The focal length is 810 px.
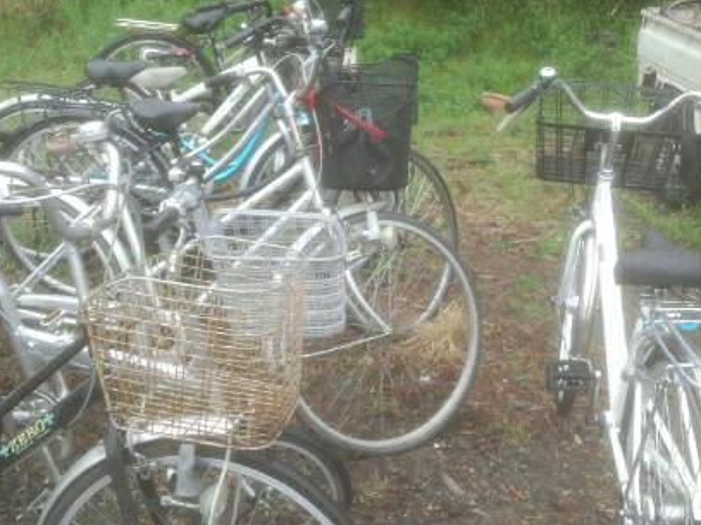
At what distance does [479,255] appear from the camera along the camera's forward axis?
459 cm

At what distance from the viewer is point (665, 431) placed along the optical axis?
210 centimetres

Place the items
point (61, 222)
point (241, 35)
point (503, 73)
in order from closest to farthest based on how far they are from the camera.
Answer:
1. point (61, 222)
2. point (241, 35)
3. point (503, 73)

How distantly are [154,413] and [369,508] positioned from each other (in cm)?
129

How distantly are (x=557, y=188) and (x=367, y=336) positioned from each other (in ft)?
8.96

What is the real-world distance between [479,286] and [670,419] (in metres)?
1.98

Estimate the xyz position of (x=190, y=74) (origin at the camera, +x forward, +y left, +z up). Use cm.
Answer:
(591, 118, 138)

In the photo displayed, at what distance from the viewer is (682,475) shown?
1.97 metres

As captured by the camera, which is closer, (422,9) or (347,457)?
(347,457)

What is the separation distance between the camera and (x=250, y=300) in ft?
5.78

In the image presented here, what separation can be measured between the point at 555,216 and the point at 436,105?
2018 millimetres

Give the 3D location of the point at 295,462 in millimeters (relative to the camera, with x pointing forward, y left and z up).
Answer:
(2867, 194, -699)

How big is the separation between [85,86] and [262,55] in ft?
3.24

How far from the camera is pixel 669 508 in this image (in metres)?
2.05

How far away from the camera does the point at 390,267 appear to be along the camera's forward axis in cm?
308

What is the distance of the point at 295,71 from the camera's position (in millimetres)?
3967

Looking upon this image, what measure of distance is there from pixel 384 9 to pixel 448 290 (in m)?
5.42

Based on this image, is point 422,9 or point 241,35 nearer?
point 241,35

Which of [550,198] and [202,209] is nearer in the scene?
[202,209]

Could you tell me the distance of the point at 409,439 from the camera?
9.91ft

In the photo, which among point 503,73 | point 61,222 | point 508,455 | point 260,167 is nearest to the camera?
point 61,222

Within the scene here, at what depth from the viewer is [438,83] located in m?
7.08

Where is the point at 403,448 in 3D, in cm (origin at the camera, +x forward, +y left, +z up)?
(303, -20, -69)
